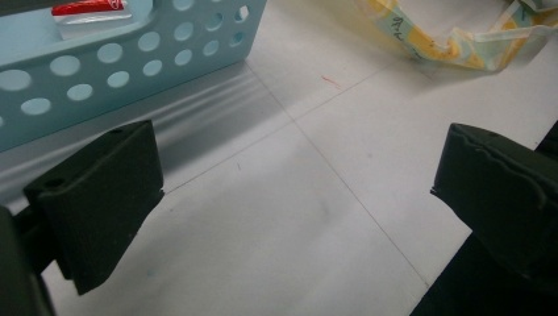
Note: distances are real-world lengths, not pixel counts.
Straight-line distance, the spot at pixel [57, 19] to the spot at pixel [474, 202]? Round it. Answer: 19 cm
Tell me the distance between the spot at pixel [277, 207] and the spot at pixel [315, 211]. Round it. Answer: 2 cm
How far is the spot at pixel [315, 211] from where the picture was taken? Round it. Answer: 14 cm
How far from the camera would you say the spot at pixel [474, 202] is? Round it. Answer: 7 cm
If you stretched a string from the spot at pixel [221, 227] straight to the spot at pixel [79, 46], how long would it be? Round it. Answer: 8 cm
What's the z-distance of the spot at pixel [57, 19] from the camera? Round it. Answer: 14 cm
is the spot at pixel [221, 227] further away than 22 cm from cam
True or false? Answer: false
Which of the two, the spot at pixel [79, 46] or the spot at pixel [277, 207], is further from the camera? Answer: the spot at pixel [277, 207]
